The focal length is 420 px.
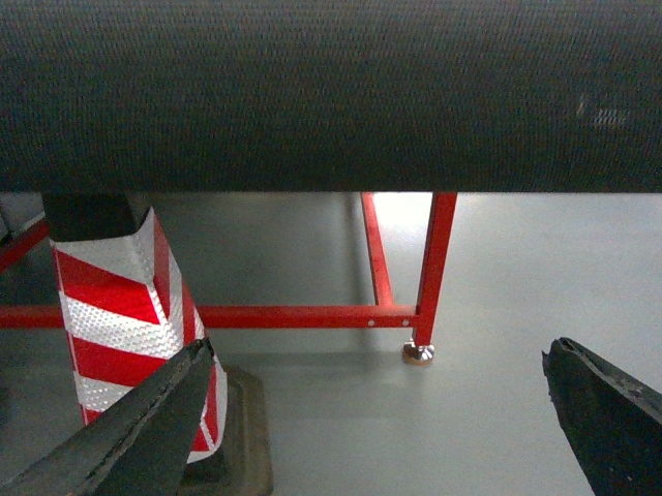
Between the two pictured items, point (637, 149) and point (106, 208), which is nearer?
point (637, 149)

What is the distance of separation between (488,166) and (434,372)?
0.908 metres

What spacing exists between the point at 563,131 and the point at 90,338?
0.604 metres

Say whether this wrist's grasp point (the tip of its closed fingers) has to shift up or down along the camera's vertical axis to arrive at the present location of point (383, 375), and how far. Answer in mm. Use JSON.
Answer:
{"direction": "down", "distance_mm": 257}

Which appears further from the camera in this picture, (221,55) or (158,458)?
(221,55)

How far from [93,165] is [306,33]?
86 mm

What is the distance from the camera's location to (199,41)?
12.3 cm

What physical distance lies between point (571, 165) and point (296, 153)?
0.096 meters

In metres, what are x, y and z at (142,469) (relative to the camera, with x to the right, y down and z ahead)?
(-0.034, 0.037, 0.071)

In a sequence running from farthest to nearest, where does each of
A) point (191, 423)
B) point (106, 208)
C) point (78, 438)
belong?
point (106, 208) → point (191, 423) → point (78, 438)

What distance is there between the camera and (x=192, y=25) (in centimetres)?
12.2

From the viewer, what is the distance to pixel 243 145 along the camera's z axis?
0.455 feet

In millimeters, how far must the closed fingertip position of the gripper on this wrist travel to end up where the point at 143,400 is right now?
51

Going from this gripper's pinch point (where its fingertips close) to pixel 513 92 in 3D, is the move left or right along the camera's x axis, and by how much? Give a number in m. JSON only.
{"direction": "right", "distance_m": 0.047}

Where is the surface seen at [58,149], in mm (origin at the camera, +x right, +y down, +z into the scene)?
(-94, -36, 139)

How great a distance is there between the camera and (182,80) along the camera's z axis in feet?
0.420

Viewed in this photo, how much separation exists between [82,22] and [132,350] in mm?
538

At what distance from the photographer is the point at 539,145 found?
140mm

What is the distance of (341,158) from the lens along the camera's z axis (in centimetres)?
14.2

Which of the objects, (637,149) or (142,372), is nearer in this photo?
(637,149)

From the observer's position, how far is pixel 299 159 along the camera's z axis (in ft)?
0.467

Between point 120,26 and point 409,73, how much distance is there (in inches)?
3.43

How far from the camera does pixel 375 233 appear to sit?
4.150ft

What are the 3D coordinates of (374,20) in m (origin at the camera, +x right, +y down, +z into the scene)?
(0.011, -0.070, 0.122)

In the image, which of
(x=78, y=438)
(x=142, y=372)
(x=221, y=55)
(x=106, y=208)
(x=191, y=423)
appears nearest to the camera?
(x=78, y=438)

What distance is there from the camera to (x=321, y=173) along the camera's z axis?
0.480 feet

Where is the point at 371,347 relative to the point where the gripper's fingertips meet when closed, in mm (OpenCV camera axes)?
(78, 207, 952)
